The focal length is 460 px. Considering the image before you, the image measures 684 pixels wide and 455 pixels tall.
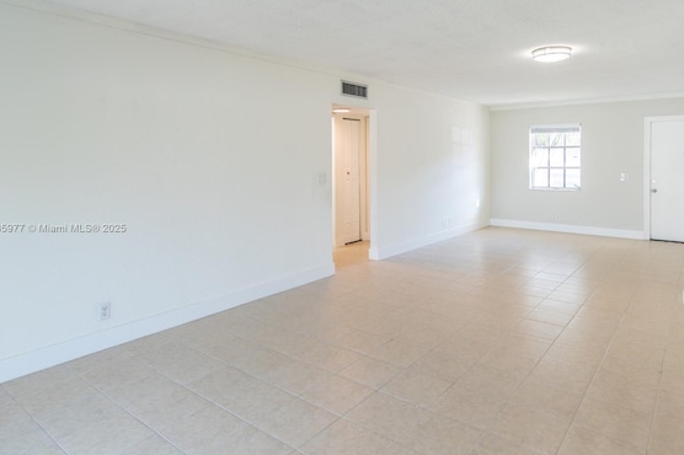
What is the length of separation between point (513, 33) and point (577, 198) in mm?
5591

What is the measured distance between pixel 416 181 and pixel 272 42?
357 cm

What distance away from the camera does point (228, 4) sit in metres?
3.22

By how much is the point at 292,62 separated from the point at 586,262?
15.2ft

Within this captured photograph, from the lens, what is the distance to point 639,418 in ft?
7.92

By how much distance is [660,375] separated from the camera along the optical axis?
2900 mm

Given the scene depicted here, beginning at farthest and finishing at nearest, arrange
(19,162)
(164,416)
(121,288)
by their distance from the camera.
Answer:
(121,288), (19,162), (164,416)

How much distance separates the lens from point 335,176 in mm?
7917

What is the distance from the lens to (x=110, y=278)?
11.8 ft

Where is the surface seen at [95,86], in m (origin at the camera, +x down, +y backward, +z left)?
(-1.02, -3.44, 1.78)

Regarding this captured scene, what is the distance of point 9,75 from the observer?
3.04 m

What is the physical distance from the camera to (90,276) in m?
3.50

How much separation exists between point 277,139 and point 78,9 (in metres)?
2.02

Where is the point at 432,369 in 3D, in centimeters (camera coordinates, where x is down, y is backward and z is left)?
(95, -310, -61)

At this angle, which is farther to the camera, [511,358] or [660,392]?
[511,358]

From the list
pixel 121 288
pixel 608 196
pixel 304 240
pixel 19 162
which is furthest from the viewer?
pixel 608 196

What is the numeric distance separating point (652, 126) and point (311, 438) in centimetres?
798

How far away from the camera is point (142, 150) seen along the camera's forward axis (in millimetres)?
3741

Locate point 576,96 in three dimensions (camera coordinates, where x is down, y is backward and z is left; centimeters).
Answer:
(-222, -772, -398)

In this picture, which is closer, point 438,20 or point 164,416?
point 164,416

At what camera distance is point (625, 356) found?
10.5 feet

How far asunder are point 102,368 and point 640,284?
17.3 ft

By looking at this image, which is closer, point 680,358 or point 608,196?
point 680,358
